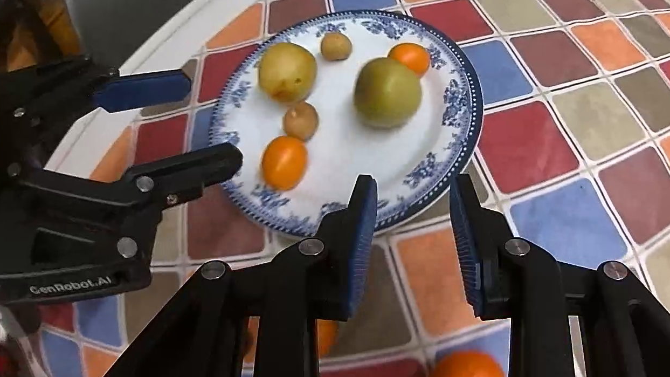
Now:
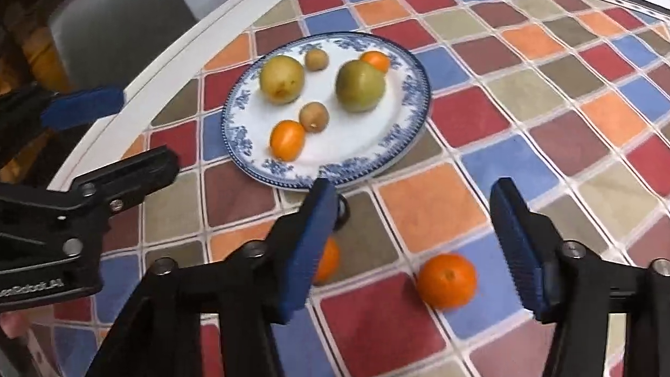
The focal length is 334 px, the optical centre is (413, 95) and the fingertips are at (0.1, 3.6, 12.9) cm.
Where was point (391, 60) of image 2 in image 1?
[432, 55]
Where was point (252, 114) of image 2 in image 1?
[248, 116]
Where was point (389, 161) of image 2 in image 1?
[415, 209]
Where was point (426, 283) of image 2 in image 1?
out of view
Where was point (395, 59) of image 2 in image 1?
[438, 54]
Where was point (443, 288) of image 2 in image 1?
out of view
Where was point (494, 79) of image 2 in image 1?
[562, 93]
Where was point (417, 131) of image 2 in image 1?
[457, 167]
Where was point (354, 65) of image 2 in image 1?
[380, 65]
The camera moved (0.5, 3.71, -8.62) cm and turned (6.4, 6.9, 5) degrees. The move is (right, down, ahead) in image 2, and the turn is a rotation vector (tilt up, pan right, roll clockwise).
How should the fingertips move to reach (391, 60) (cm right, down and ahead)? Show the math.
Match in image 1: (432, 55)
Lens distortion: small
Corrected for the turn = (432, 55) rotated by (-6.4, -6.9, -5) degrees = (390, 93)
Disparity in y = 93 - 60 = 33 px
Pixels from centre = 93 - 95 = -2 px
Depth = (focal length * move down - pixels from centre * move ahead) / disparity = (334 * 3.71 - (-2) * (-8.62)) / 33 = (1239.14 - 17.24) / 33 = 1221.9 / 33 = 37.0 cm
Right of the camera = (x - centre x) * depth / focal length = (391 - 413) * 37.0 / 334 = -2.4 cm
Down from the camera = (y - centre y) * depth / focal length = (60 - 95) * 37.0 / 334 = -3.9 cm
Offset = (right, down, depth) - fingertips = (-2.4, -3.9, 37.0) - (0.1, 3.6, 12.9) = (-2.5, -7.5, 24.1) cm
Is that point where the fingertips would close? no
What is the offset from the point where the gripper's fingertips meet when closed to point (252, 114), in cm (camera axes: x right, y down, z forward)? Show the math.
Match in image 1: (248, 116)
Lens distortion: large, but it has little effect on this depth
Corrected for the turn = (248, 116) rotated by (-6.4, -6.9, -5) degrees = (196, 174)
Disparity in y = 174 - 114 = 60 px
Pixels from centre = 174 - 95 = 79 px
Depth = (focal length * move down - pixels from centre * move ahead) / disparity = (334 * 3.71 - 79 * (-8.62)) / 60 = (1239.14 - (-680.98)) / 60 = 1920.12 / 60 = 32.0 cm
Right of the camera ~ -16.8 cm
Down from the camera ~ 1.9 cm
Offset = (right, down, depth) - fingertips = (-16.8, 1.9, 32.0) - (0.1, 3.6, 12.9) = (-16.9, -1.7, 19.1) cm
Is that point where the fingertips would close? no
